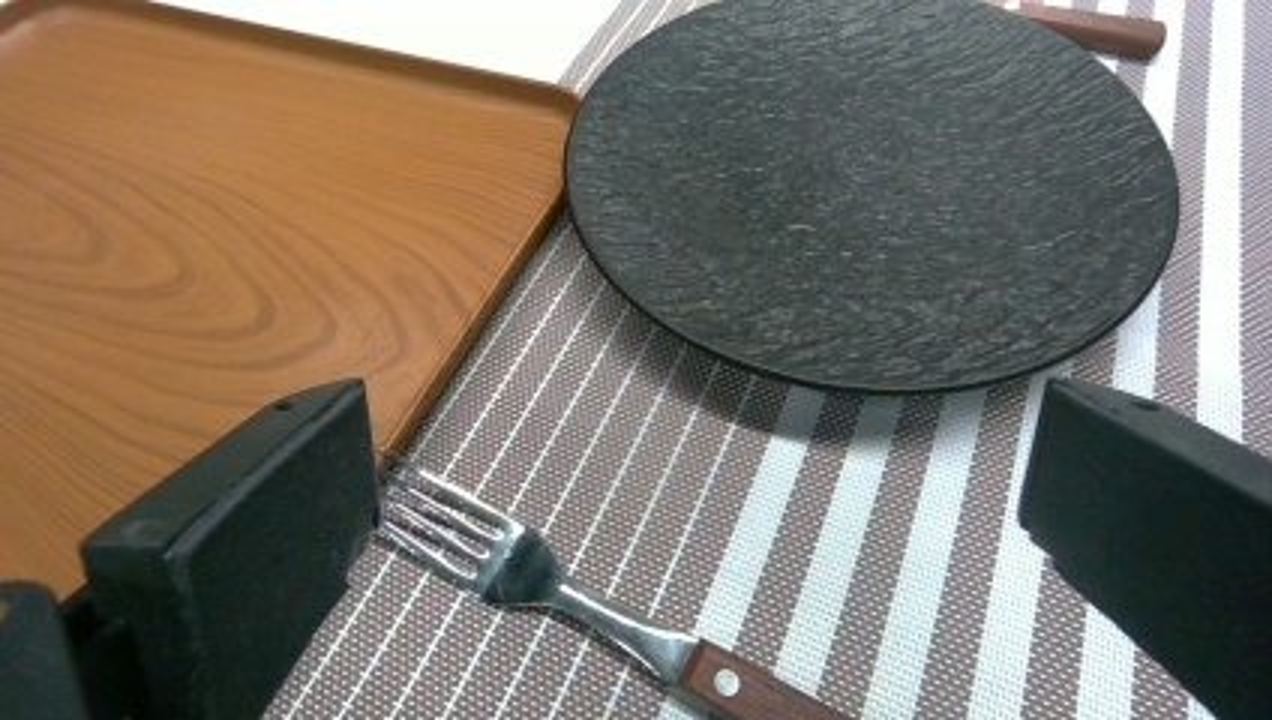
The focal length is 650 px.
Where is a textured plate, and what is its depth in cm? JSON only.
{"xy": [871, 187], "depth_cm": 24.0}
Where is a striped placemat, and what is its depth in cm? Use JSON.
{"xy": [784, 514], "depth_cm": 18.8}
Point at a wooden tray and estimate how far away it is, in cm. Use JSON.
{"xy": [280, 190], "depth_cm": 27.8}
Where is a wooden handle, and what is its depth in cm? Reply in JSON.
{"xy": [730, 682], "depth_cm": 15.5}
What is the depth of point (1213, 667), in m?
0.066
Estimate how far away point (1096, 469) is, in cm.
7.9
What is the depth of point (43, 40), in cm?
36.1
